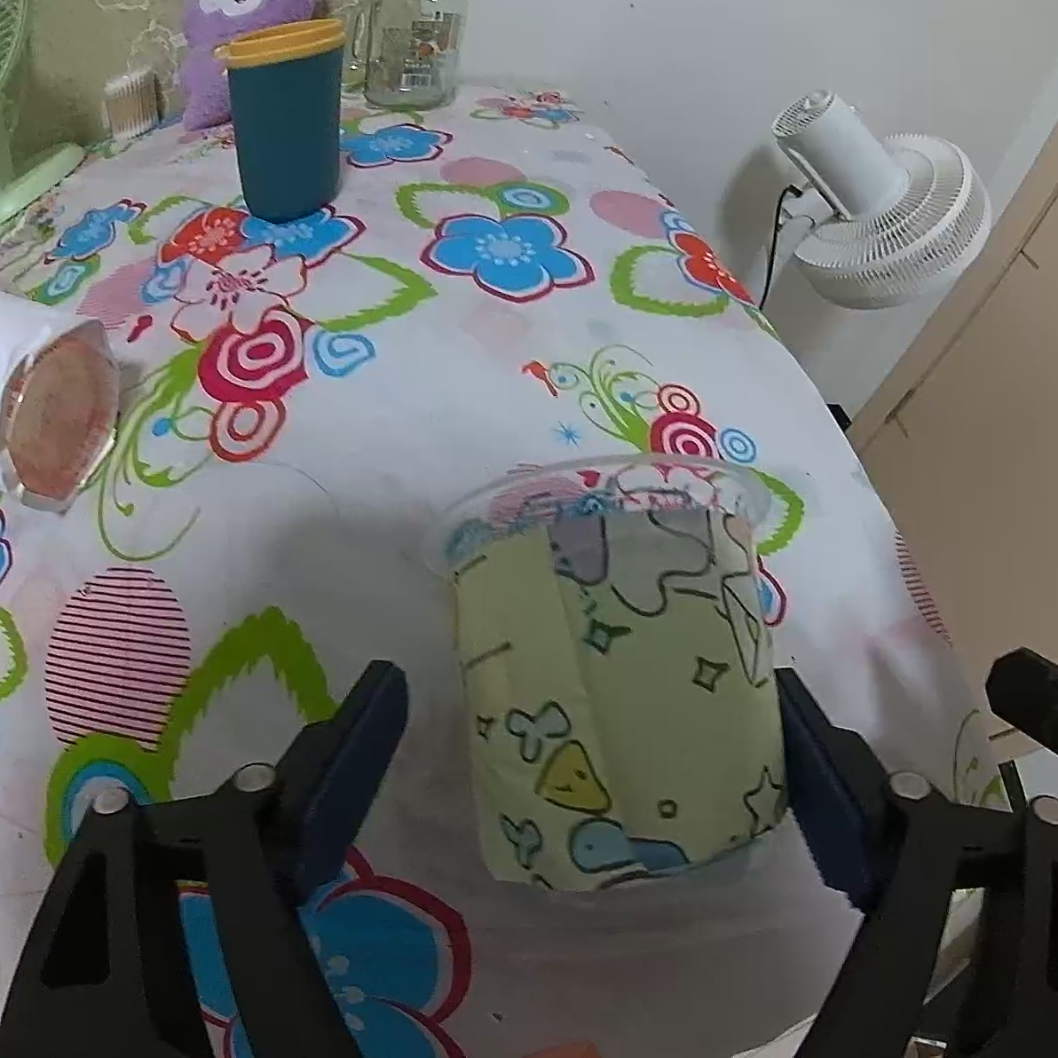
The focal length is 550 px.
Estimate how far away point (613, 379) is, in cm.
20.4
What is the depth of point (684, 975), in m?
0.102
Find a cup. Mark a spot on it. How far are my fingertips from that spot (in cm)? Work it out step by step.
Where the fingertips would meet: pixel (575, 666), depth ≈ 13.1 cm
Cup: pixel (613, 647), depth ≈ 8.1 cm
Forward = object depth - fingertip depth = 8.1 - 13.1 = -5.0 cm
Right of the fingertips ≈ 0.6 cm
Down from the fingertips ≈ -1.6 cm
Distance = √(forward² + right² + down²) = √((-5.0)² + 0.6² + (-1.6)²) = 5.3 cm
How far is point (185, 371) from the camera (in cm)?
16.6
